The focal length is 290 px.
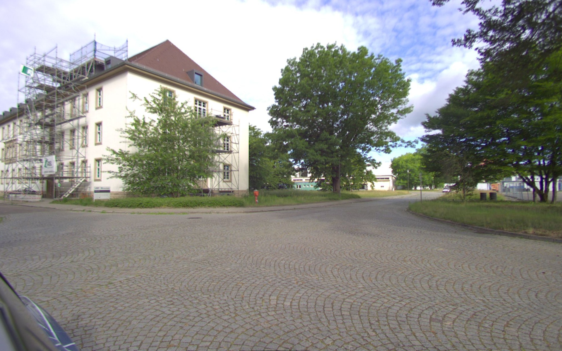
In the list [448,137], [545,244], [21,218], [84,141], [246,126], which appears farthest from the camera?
[246,126]

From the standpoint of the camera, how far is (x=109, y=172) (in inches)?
1077

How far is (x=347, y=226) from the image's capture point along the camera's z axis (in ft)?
36.0

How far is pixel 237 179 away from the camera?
37.7m

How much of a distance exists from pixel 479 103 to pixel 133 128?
95.5 ft

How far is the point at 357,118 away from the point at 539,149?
53.0 ft

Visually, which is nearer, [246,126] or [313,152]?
[313,152]

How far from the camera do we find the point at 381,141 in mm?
33918

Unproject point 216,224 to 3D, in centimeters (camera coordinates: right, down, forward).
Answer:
(-238, 194, 1155)

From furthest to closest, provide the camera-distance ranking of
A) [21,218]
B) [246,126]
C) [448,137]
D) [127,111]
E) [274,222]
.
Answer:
[246,126], [127,111], [448,137], [21,218], [274,222]

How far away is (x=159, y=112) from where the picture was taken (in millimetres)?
23194

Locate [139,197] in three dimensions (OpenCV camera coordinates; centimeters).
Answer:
(-1061, 176, 2256)

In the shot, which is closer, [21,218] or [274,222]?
[274,222]

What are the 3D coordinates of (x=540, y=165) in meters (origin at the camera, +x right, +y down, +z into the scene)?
(18.05, -0.61, 19.98)

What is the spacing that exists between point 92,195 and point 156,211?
14426mm

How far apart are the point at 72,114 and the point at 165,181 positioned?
19734 mm

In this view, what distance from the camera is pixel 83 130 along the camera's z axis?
31066mm

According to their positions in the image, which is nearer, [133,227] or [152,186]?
[133,227]

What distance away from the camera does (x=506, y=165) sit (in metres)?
21.4

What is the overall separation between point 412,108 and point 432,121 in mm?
10511

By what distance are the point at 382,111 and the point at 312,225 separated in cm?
2574

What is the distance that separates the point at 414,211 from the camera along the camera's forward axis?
1809 centimetres

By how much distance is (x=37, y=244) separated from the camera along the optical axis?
747 cm
